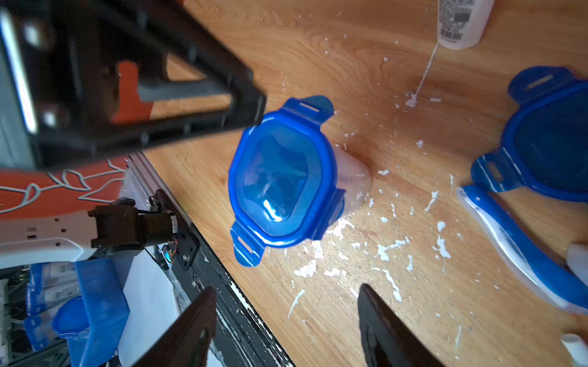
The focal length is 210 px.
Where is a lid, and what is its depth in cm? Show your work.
Position in the image: (286, 199)
Edge pixels: (274, 112), (292, 245)
Span in the image = sqrt((292 - 274)^2 + (245 - 112)^2) = 134 px
Physical span: about 8.0 cm
Distance = focal length * physical span / span in the image = 210 * 8.0 / 134 = 12.5 cm
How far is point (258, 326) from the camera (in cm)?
32.4
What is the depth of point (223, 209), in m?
0.380
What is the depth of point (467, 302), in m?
0.190
